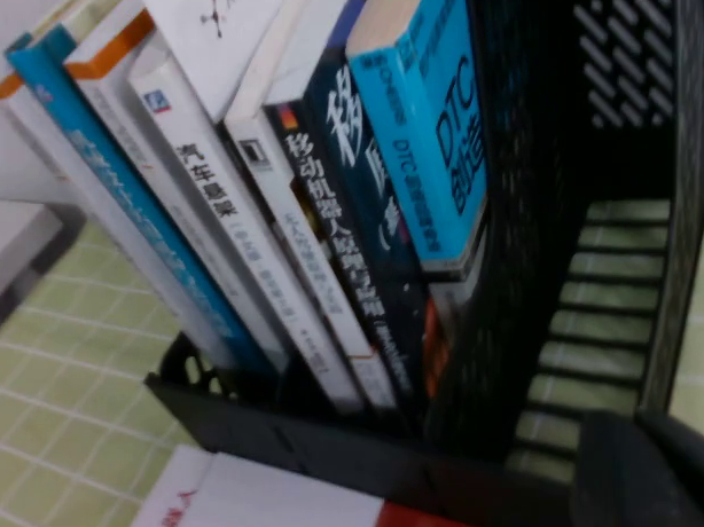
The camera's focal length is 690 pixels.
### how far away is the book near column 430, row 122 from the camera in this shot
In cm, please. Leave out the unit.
28.0

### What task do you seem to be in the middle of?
Possibly handling or organising books

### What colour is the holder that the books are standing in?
Black

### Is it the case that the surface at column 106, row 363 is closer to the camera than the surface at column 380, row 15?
No.

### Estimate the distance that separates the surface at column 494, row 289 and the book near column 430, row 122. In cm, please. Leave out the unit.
10.9

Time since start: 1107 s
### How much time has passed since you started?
1107 s

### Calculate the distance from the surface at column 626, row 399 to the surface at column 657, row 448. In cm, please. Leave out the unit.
30.0

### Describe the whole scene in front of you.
Several books with Chinese titles lean side by side in a black plastic holder, seen at a tilt and slightly blurred. The holder has a slotted section on the right and stands on a pale green surface with a grid of light lines. Part of a white and red item lies in front of it, and a dark blurry shape shows at the lower right.

